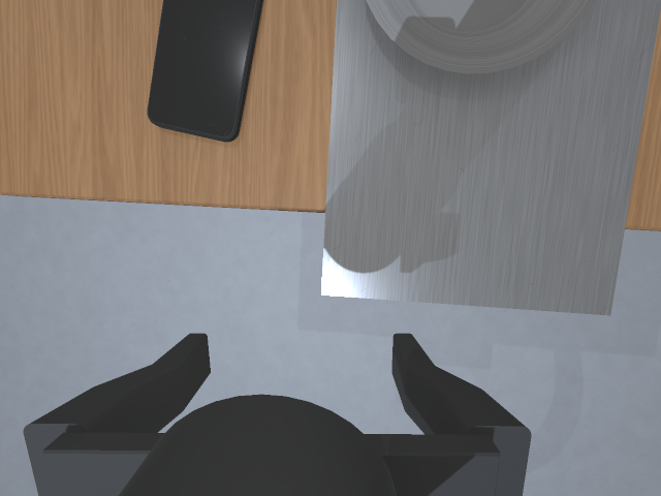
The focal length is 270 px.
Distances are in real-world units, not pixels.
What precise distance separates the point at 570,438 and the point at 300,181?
1390mm

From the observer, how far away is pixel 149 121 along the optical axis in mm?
208

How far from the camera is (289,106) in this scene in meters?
0.201

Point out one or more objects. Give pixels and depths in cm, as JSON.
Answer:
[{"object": "phone", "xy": [203, 66], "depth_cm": 19.4}]

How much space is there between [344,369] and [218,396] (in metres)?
0.498

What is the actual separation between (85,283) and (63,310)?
144 mm

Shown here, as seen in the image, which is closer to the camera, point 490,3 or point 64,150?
point 490,3

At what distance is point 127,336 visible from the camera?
104.1 cm

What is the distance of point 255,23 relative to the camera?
19.0 cm

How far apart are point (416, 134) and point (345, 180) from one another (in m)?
0.060

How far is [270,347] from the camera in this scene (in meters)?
1.012

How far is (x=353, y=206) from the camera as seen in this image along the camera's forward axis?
0.204 metres

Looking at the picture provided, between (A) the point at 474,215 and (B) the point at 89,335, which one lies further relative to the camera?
(B) the point at 89,335

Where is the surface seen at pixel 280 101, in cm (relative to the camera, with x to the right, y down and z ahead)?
(-3.7, -10.8, 20.1)

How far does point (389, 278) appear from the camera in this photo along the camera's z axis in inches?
8.19

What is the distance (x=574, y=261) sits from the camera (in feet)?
0.653

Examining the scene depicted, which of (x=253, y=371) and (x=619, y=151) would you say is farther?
(x=253, y=371)

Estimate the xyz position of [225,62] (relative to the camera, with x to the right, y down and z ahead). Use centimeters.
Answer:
(-7.4, -13.1, 19.3)
